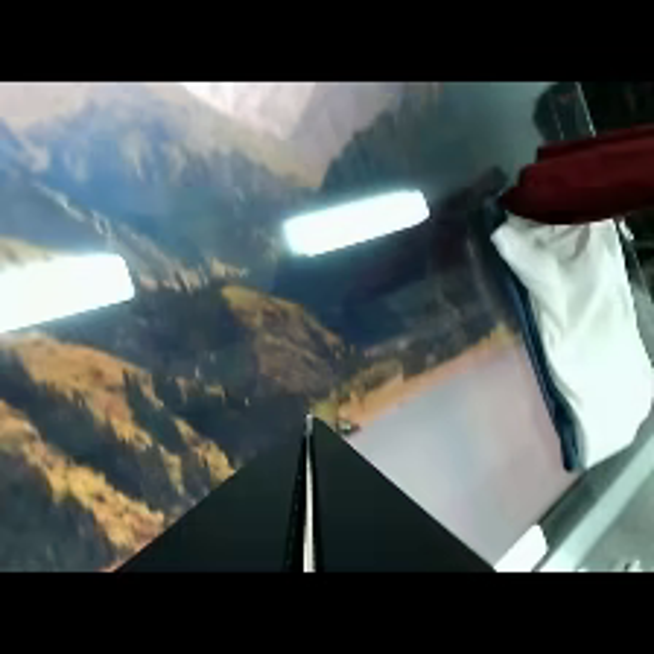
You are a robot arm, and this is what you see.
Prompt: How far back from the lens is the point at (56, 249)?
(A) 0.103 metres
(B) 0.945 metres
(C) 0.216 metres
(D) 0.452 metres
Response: D

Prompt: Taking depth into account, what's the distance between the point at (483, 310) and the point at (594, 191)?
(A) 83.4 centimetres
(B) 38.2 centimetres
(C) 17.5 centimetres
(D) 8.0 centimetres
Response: C

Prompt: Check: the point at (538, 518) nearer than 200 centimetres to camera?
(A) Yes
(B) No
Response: A

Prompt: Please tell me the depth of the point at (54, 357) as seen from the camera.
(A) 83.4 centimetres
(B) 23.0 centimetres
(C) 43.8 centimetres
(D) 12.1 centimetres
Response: C

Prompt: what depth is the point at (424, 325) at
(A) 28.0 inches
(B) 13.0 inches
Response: A

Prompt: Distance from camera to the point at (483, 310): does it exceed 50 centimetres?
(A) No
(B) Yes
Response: B

